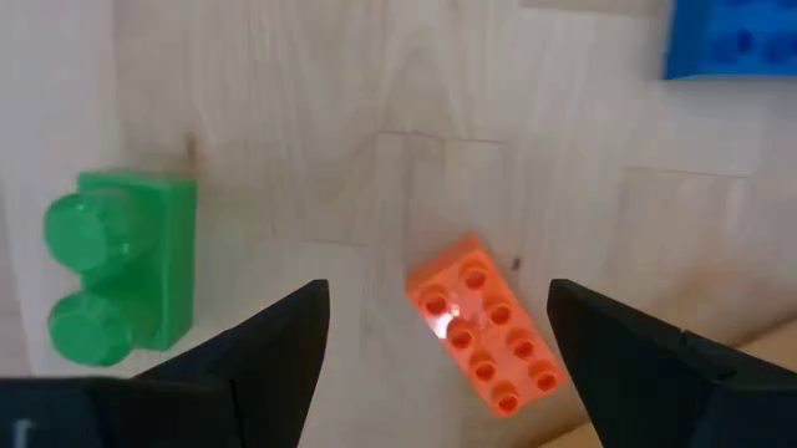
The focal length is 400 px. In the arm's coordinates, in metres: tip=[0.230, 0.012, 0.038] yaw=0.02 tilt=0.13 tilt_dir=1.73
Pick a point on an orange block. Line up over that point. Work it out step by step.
Orange block: at (483, 341)
Spot straight below the gripper: (430, 245)
Error right in the picture ≈ 0.017 m
Error up in the picture ≈ -0.028 m
Picture right, in the arm's axes = (cos(yaw), sin(yaw)) = (cos(0.02), sin(0.02)) = (1.000, 0.020)
Picture up, in the arm's axes = (-sin(yaw), cos(yaw)) = (-0.020, 1.000)
Move = error right × picture right + error up × picture up = 0.017 × (1.000, 0.020) + (-0.028) × (-0.020, 1.000) = (0.018, -0.028) m
Target = tip + move = (0.230, 0.012) + (0.018, -0.028) = (0.248, -0.016) m
Distance to move = √(0.018² + (-0.028)²) = 0.033 m
Lined up before moving (within 0.02 m)? 0.033 ≥ 0.02, so no
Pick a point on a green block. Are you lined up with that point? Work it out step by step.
Green block: at (118, 274)
Spot straight below the gripper: (430, 245)
Error right in the picture ≈ -0.102 m
Error up in the picture ≈ -0.003 m
Picture right, in the arm's axes = (cos(yaw), sin(yaw)) = (cos(0.02), sin(0.02)) = (1.000, 0.020)
Picture up, in the arm's axes = (-sin(yaw), cos(yaw)) = (-0.020, 1.000)
Move = error right × picture right + error up × picture up = -0.102 × (1.000, 0.020) + (-0.003) × (-0.020, 1.000) = (-0.102, -0.005) m
Target = tip + move = (0.230, 0.012) + (-0.102, -0.005) = (0.128, 0.007) m
Distance to move = √((-0.102)² + (-0.005)²) = 0.102 m
Lined up (within 0.02 m)? 0.102 ≥ 0.02, so no
